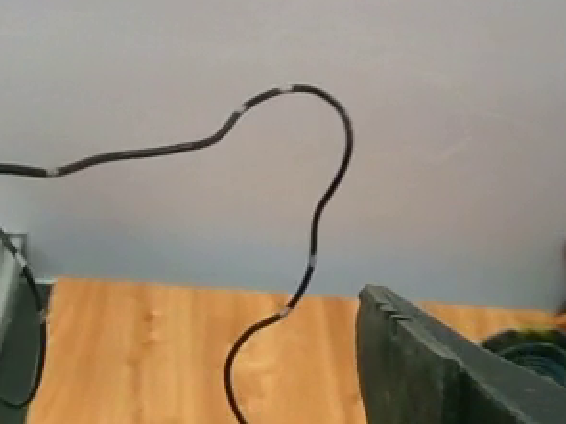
What's the depth of the point at <534, 338> in this frame?
A: 66.5 centimetres B: 93.6 centimetres
Answer:
A
What's the depth of the point at <14, 252> in this frame?
A: 285.6 centimetres B: 145.7 centimetres C: 74.3 centimetres D: 559.8 centimetres
Answer:
C
What's the depth of the point at <448, 45> in this frame?
A: 66.9 centimetres B: 108.7 centimetres
Answer:
A
What's the depth of the point at <382, 190> in this frame?
A: 51.9 centimetres B: 109.5 centimetres C: 75.4 centimetres
Answer:
C
What's the depth of the point at <388, 271> in this frame?
A: 81.6 centimetres B: 46.8 centimetres
Answer:
A
